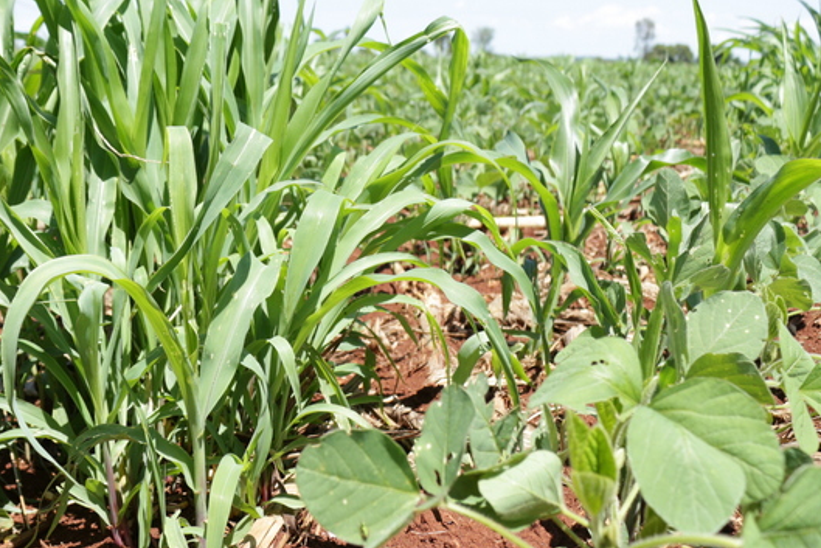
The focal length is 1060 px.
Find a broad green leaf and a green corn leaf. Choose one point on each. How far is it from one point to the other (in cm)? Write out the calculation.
Broad green leaf: at (703, 454), depth: about 51.0 cm
Green corn leaf: at (714, 121), depth: about 77.5 cm
Offset across the image: about 23.3 cm
Depth offset = 77.5 - 51.0 = 26.5 cm
Distance = sqrt(offset across the image^2 + depth offset^2) = sqrt(23.3^2 + 26.5^2) = 35.3 cm
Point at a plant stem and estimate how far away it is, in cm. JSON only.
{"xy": [520, 544], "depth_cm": 54.6}
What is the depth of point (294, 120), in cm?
90.2
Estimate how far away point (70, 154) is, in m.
0.797
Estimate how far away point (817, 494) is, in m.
0.489
